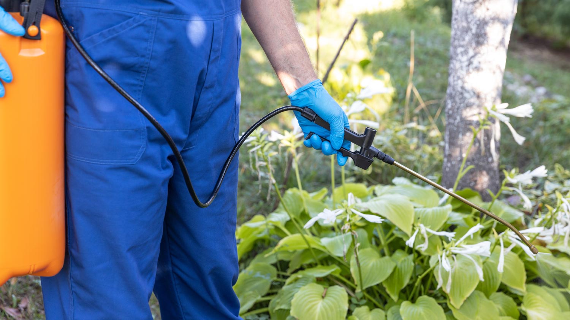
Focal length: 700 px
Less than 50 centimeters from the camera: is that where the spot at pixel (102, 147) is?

No.

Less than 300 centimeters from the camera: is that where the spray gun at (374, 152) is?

Yes.

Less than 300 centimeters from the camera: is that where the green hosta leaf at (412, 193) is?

Yes.

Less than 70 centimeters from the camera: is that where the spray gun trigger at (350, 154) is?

No.

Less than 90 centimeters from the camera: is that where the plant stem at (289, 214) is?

No.

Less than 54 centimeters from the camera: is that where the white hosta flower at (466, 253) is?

No.

